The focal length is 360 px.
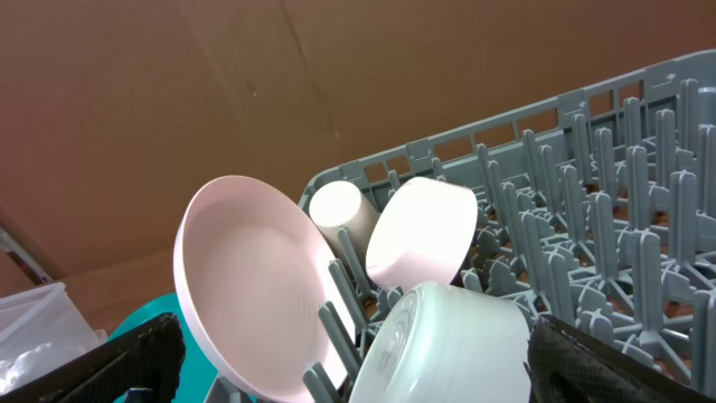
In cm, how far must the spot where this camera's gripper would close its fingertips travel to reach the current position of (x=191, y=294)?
17.4

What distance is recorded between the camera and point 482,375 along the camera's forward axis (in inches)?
7.37

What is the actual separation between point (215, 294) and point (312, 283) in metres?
0.105

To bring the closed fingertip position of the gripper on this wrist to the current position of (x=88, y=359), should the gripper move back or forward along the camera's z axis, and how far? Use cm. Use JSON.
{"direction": "back", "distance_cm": 2.8}

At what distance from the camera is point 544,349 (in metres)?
0.088

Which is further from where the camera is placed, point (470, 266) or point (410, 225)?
point (470, 266)

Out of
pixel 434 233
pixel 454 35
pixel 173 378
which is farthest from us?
pixel 454 35

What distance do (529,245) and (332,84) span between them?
1.306 ft

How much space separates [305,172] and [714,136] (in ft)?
1.723

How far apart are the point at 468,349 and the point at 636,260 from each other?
12.5 cm

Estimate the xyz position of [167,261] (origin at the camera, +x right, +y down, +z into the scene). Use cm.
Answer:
(-37.4, 12.3, 72.1)

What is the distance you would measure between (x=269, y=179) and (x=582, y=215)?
504 mm

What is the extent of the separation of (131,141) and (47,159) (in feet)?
0.679

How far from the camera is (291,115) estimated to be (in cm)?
60.6

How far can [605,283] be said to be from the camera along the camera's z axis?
0.929 ft

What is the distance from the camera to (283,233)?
0.346 m

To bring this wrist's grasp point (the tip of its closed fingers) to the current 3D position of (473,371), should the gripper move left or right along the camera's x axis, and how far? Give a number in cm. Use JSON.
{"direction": "right", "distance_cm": 6.2}

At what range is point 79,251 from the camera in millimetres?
824

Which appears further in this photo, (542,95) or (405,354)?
(542,95)

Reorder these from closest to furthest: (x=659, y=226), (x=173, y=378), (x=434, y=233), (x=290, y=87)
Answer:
(x=173, y=378), (x=434, y=233), (x=659, y=226), (x=290, y=87)

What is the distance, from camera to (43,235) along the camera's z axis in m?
0.813

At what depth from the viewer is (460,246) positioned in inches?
10.50

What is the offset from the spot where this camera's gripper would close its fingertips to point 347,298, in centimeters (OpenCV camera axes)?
(-0.6, 5.1, 22.3)

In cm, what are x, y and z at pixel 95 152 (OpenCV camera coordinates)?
(-49.6, -9.0, 68.8)

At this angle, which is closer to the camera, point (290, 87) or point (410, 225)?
point (410, 225)

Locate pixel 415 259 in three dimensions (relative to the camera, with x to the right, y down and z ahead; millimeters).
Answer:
(45, 44, 271)

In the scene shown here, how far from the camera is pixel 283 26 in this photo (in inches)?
21.24
